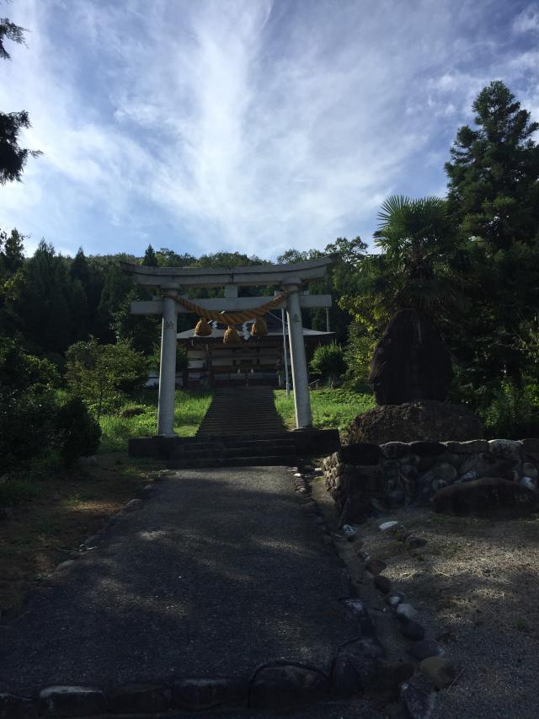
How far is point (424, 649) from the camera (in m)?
2.934
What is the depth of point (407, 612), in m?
3.477
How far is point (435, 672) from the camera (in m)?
2.670
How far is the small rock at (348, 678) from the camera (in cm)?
266.2
